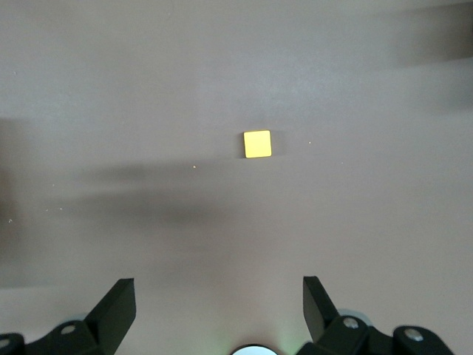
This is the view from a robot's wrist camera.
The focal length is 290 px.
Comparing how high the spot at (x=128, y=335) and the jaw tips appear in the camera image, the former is lower.
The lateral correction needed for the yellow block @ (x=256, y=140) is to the right.
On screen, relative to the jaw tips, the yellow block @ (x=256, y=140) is higher.
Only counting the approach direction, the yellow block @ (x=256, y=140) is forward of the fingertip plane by 15.8 inches.
